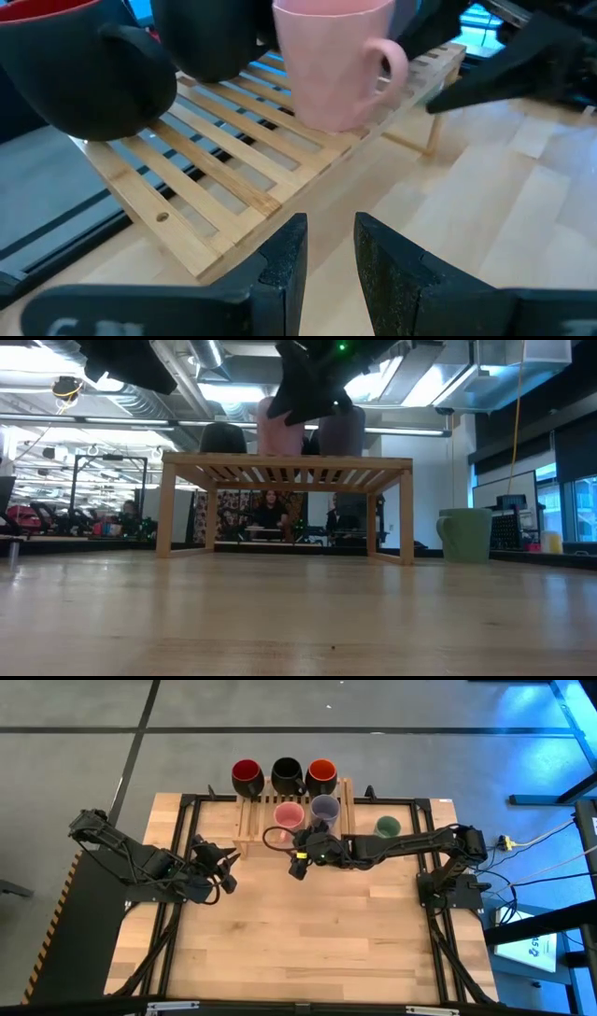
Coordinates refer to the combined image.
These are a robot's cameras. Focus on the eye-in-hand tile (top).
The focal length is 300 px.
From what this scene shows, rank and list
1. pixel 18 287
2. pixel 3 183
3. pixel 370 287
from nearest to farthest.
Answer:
pixel 370 287, pixel 18 287, pixel 3 183

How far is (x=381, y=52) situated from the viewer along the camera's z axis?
212 mm

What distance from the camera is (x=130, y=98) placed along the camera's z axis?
9.48 inches

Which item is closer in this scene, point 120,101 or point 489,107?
point 120,101

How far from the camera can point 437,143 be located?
18.55 inches

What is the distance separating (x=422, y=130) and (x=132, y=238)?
0.48m

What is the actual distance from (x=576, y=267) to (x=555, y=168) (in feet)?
0.56

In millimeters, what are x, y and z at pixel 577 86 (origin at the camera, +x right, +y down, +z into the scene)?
(170, -52, 184)

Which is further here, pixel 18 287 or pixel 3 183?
pixel 3 183

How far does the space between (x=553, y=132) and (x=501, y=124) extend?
0.07 meters

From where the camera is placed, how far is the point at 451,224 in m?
0.38

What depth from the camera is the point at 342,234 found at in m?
0.38

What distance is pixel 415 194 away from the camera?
0.42 metres

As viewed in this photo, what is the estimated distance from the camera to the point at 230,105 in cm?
30.9

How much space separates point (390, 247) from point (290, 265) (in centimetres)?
2.7

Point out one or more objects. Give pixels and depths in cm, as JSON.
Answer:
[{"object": "pink mug", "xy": [333, 61], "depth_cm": 21.0}]

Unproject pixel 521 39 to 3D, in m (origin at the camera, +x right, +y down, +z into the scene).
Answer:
(0.129, -0.077, 0.175)

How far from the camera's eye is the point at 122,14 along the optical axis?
223 millimetres
